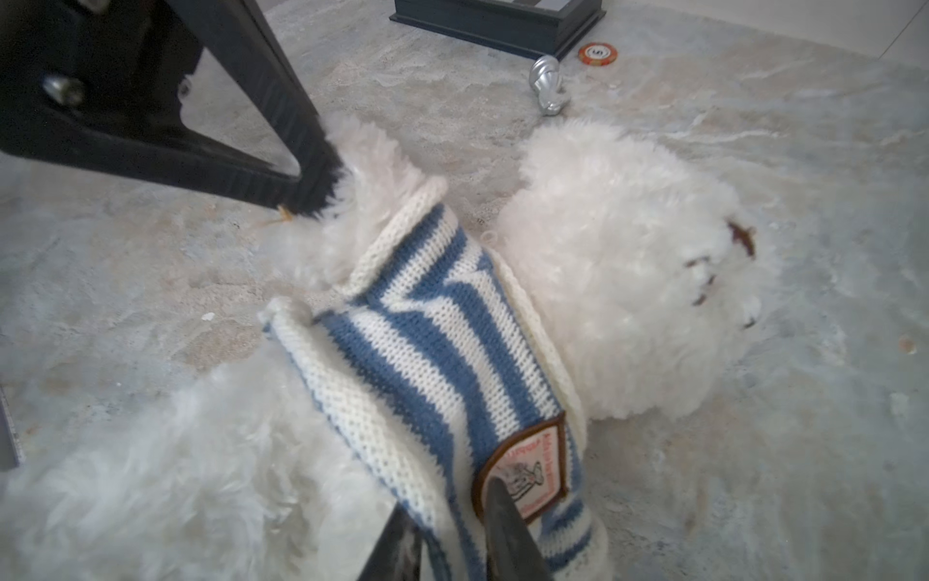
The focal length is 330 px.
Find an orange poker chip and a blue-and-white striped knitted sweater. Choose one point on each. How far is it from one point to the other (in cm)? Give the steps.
Orange poker chip: pixel (598, 54), depth ≈ 35.2 cm
Blue-and-white striped knitted sweater: pixel (427, 352), depth ≈ 9.3 cm
Gap across the image ≈ 31.8 cm
Depth gap = 35.2 - 9.3 = 25.9 cm
Total distance = sqrt(gap across the image^2 + depth gap^2) = sqrt(31.8^2 + 25.9^2) = 41.0 cm
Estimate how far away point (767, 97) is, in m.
0.298
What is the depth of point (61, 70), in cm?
7.2
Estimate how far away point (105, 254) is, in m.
0.284
